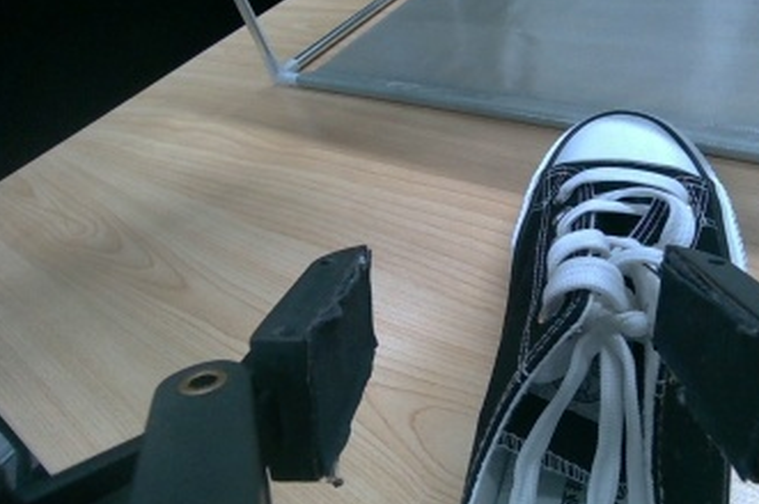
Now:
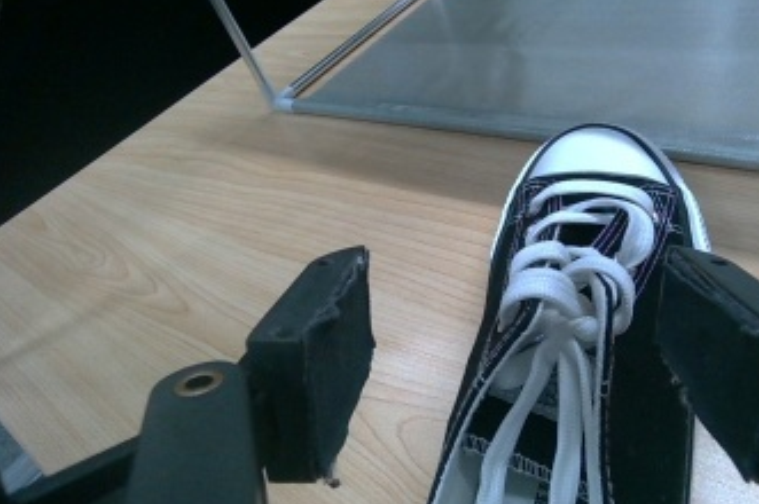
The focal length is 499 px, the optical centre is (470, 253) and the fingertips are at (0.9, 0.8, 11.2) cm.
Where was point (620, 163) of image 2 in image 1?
[652, 153]
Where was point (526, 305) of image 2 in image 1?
[574, 297]
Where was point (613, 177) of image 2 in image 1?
[646, 167]
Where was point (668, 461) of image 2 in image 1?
[711, 466]
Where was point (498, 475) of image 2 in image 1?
[532, 474]
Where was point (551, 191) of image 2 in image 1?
[582, 178]
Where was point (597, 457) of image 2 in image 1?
[649, 460]
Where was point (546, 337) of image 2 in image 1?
[587, 331]
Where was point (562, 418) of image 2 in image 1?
[604, 416]
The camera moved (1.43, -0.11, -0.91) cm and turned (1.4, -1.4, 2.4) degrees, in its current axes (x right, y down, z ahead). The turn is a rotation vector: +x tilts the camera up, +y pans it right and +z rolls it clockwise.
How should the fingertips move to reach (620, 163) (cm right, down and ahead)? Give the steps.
Same point in image 1: (652, 153)
Lens distortion: small
With the camera's turn undone = (652, 153) rotated by (-1.4, 1.4, -2.4) degrees = (661, 157)
Disparity in x = 661 - 620 = 41 px
Pixels from centre = 661 - 470 = 191 px
Depth = (focal length * move right - pixels from centre * move ahead) / disparity = (499 * 1.43 - 191 * (-0.91)) / 41 = (713.57 - (-173.81)) / 41 = 887.38 / 41 = 21.6 cm
Right of the camera = (x - centre x) * depth / focal length = (620 - 470) * 21.6 / 499 = 6.5 cm
Down from the camera = (y - centre y) * depth / focal length = (163 - 253) * 21.6 / 499 = -3.9 cm
Offset = (right, down, depth) - fingertips = (6.5, -3.9, 21.6) - (0.9, 0.8, 11.2) = (5.6, -4.7, 10.4) cm
Would the fingertips close on that exact spot? no
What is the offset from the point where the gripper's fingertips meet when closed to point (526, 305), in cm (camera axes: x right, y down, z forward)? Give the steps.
Same point in image 1: (574, 297)
Lens distortion: small
With the camera's turn undone = (574, 297) rotated by (-1.4, 1.4, -2.4) degrees = (589, 305)
Disparity in x = 589 - 526 = 63 px
Pixels from centre = 589 - 470 = 119 px
Depth = (focal length * move right - pixels from centre * move ahead) / disparity = (499 * 1.43 - 119 * (-0.91)) / 63 = (713.57 - (-108.29)) / 63 = 821.86 / 63 = 13.0 cm
Right of the camera = (x - centre x) * depth / focal length = (526 - 470) * 13.0 / 499 = 1.5 cm
Down from the camera = (y - centre y) * depth / focal length = (305 - 253) * 13.0 / 499 = 1.4 cm
Offset = (right, down, depth) - fingertips = (1.5, 1.4, 13.0) - (0.9, 0.8, 11.2) = (0.6, 0.6, 1.8) cm
Would the fingertips close on that exact spot? no
